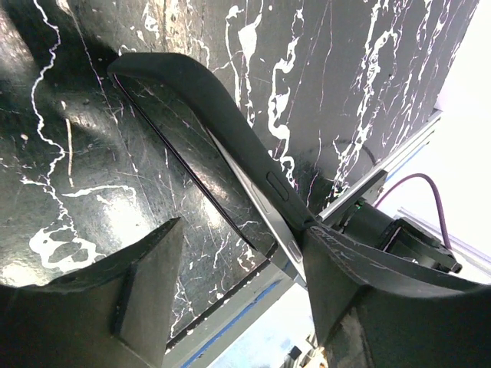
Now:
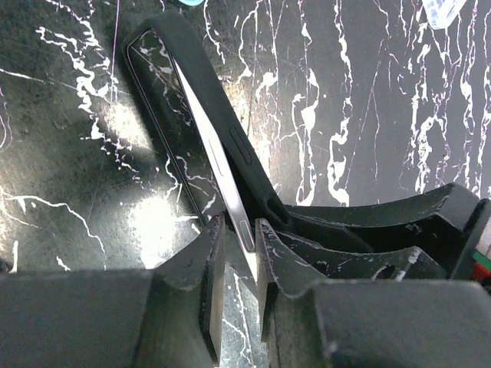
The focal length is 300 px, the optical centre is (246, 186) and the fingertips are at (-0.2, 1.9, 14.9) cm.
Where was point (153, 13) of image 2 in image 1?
out of view
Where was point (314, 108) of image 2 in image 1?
[255, 26]
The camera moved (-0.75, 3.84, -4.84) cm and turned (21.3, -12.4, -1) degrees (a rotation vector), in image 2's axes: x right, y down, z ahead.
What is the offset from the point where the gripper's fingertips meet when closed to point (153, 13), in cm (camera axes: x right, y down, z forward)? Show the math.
In image 1: out of view, so can't triangulate
Depth by eye ≈ 16.4 cm
Right of the camera ≈ -5.2 cm
Down from the camera ≈ -9.6 cm
From the fingertips = (right, down, depth) - fingertips = (-5.2, -9.6, 16.4) - (-0.2, 1.9, 14.9) = (-5.0, -11.5, 1.5) cm
Between the fingers? no
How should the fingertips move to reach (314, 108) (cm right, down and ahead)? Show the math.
In image 1: (255, 26)
Lens distortion: small
Without the rotation = (255, 26) rotated by (-21.3, 12.4, 1) degrees = (319, 149)
Disparity in y = 149 - 108 = 41 px
Pixels from centre = 149 - 186 = -37 px
Depth = (focal length · move down - pixels from centre · move ahead) / disparity = (300 · 3.84 - (-37) · (-4.84)) / 41 = (1152 - 179.08) / 41 = 972.92 / 41 = 23.7 cm
Right of the camera = (x - centre x) · depth / focal length = (314 - 246) · 23.7 / 300 = 5.4 cm
Down from the camera = (y - centre y) · depth / focal length = (108 - 186) · 23.7 / 300 = -6.2 cm
From the fingertips = (right, down, depth) - fingertips = (5.4, -6.2, 23.7) - (-0.2, 1.9, 14.9) = (5.6, -8.1, 8.8) cm
Between the fingers? no
